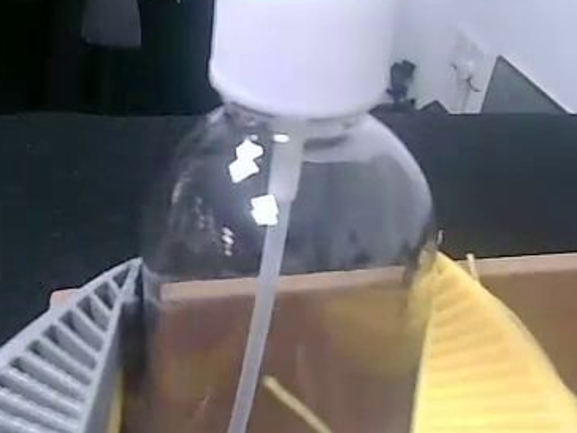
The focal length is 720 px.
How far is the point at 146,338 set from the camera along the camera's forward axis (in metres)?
0.108

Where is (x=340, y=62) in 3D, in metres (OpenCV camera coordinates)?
(0.006, -0.019, 0.087)

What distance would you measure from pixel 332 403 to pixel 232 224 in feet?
0.093

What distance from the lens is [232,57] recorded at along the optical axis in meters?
0.090

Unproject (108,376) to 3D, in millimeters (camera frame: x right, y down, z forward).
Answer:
(-25, 22, 103)

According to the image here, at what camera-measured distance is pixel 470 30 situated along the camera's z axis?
54.45 inches

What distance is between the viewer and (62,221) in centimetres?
23.6

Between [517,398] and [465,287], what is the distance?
0.021 m

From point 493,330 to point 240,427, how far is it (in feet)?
0.126

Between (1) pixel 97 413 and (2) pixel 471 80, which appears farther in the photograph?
(2) pixel 471 80

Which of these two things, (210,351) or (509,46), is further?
(509,46)

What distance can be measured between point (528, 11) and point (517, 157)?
98.4 cm

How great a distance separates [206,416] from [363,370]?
2.3 cm

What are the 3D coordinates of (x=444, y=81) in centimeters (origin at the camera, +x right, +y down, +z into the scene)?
(32.3, -28.0, 150.2)

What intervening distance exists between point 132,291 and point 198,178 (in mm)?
26

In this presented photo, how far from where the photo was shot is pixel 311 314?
97 millimetres

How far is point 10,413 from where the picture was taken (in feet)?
0.294

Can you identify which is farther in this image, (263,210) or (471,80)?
(471,80)

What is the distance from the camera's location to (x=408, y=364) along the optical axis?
10.5 centimetres

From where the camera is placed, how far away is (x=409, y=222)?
4.05 inches

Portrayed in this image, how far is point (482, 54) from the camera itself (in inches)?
53.20

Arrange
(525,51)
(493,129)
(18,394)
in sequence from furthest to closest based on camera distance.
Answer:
(525,51)
(493,129)
(18,394)

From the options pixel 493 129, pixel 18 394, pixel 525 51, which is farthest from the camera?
pixel 525 51
